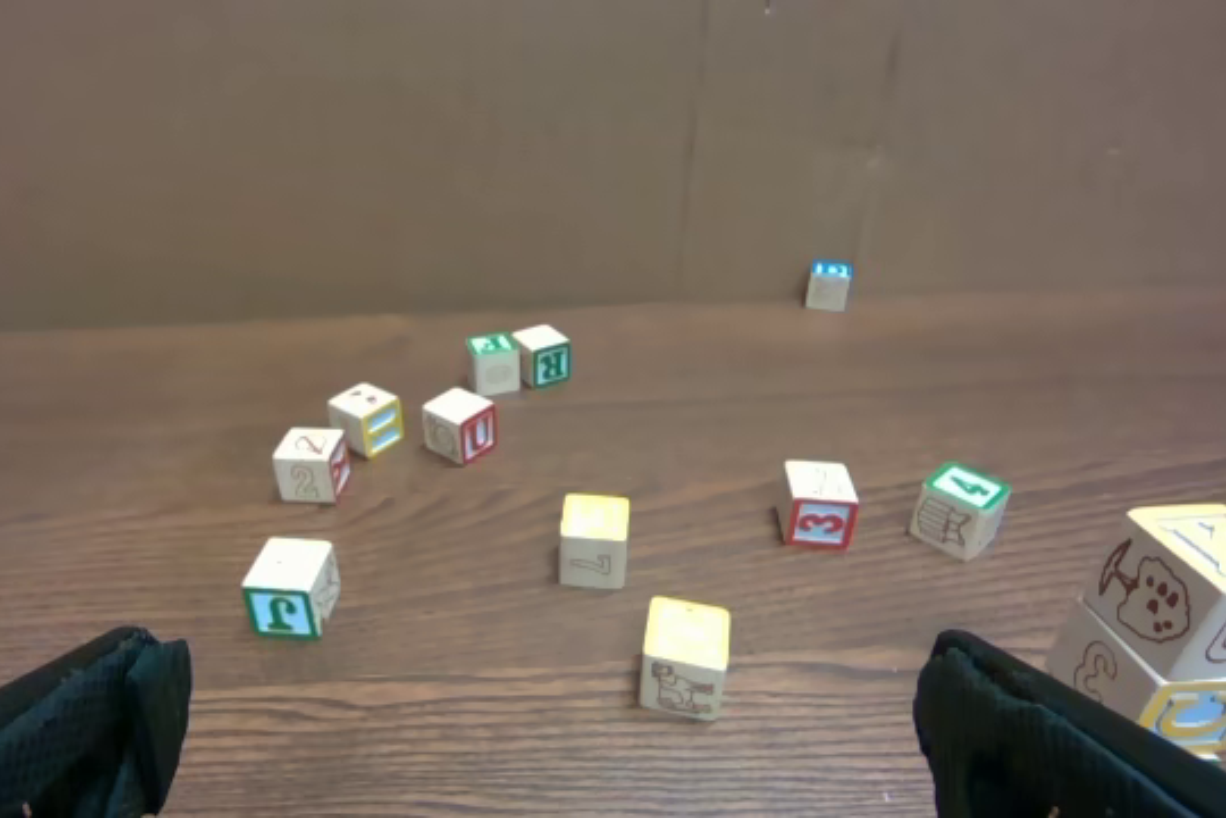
Do you know how wide the yellow-faced cube at pixel (x=686, y=637) is, in mm? 30
To pick up the white turtle-pictured cube at pixel (x=291, y=580), how wide is it across, in mm? 40
Estimate the real-world distance between the white turtle-pictured cube at pixel (x=291, y=580) and the yellow-faced cube at pixel (x=686, y=637). [mm] 160
